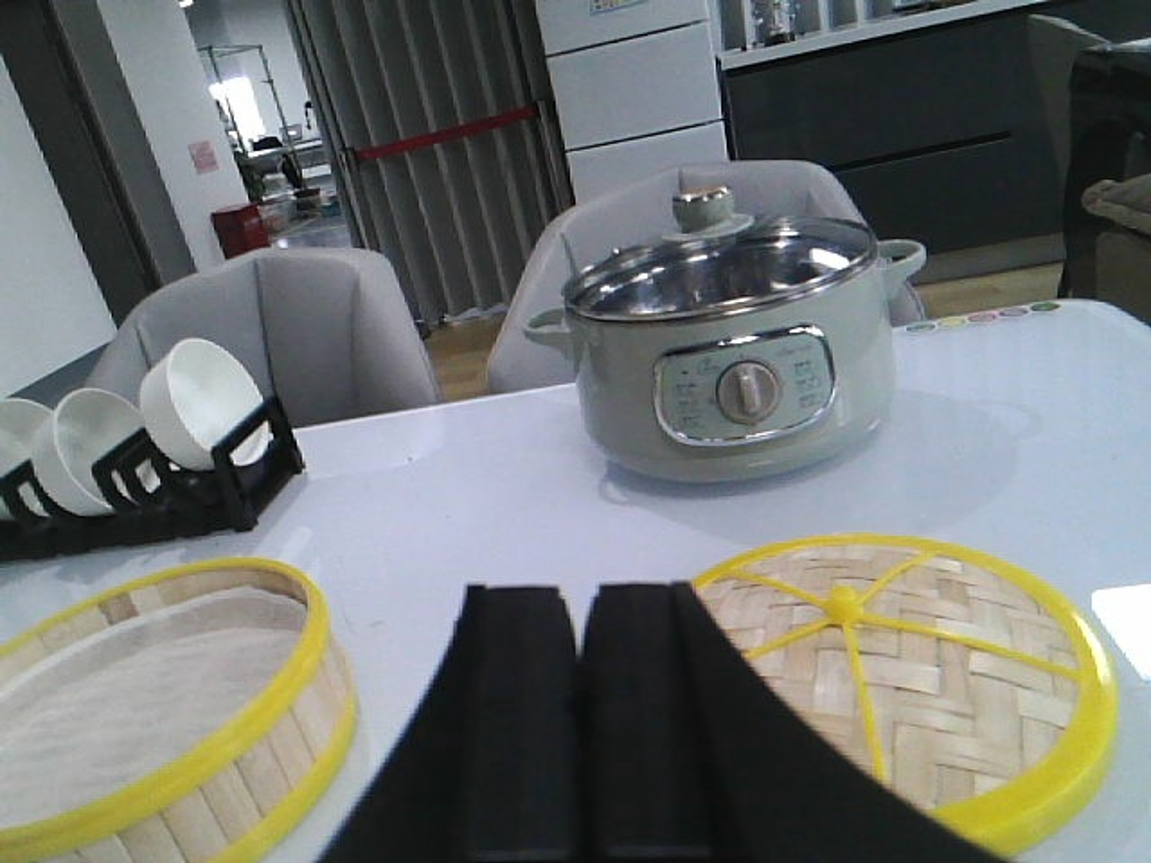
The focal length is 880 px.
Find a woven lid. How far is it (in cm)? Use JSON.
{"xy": [937, 664], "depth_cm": 38.8}
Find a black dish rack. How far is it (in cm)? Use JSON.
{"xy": [222, 498], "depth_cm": 77.0}
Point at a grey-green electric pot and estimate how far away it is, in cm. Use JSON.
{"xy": [729, 355], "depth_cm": 57.3}
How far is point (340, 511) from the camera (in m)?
0.745
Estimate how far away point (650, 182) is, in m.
1.046
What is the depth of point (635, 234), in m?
1.038
